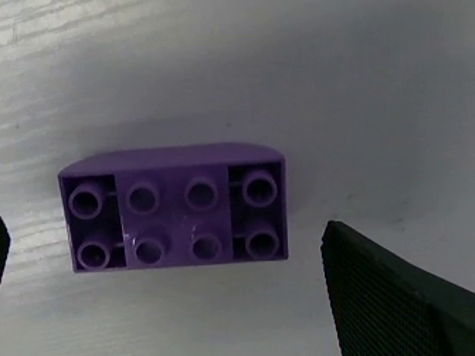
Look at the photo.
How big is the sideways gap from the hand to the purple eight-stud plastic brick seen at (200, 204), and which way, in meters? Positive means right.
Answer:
0.010
